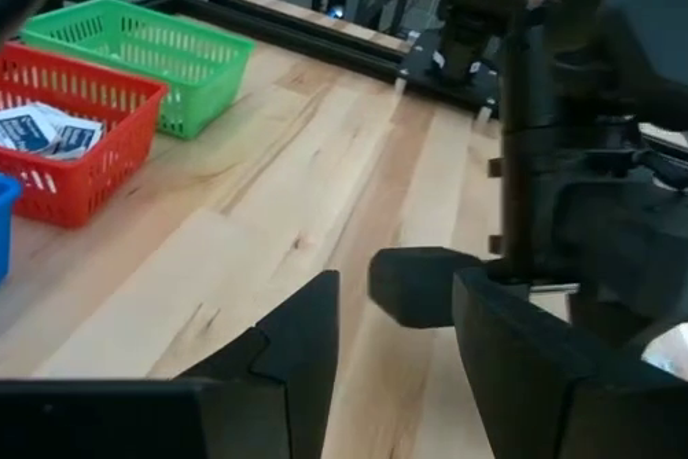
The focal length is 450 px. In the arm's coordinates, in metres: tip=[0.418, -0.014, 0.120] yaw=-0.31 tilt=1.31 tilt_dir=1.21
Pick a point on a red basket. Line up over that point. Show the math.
Red basket: at (103, 95)
Spot straight below the gripper: below the picture
Error right in the picture ~ -0.185 m
Error up in the picture ~ 0.231 m
Picture right, in the arm's axes = (cos(yaw), sin(yaw)) = (cos(-0.31), sin(-0.31)) = (0.952, -0.305)
Picture up, in the arm's axes = (-sin(yaw), cos(yaw)) = (0.305, 0.952)
Move = error right * picture right + error up * picture up = -0.185 * (0.952, -0.305) + 0.231 * (0.305, 0.952) = (-0.106, 0.276) m
Target = tip + move = (0.418, -0.014) + (-0.106, 0.276) = (0.312, 0.262) m
Distance to move = sqrt((-0.106)**2 + 0.276**2) = 0.296 m
Already lined up (within 0.02 m)? 0.296 >= 0.02, so no
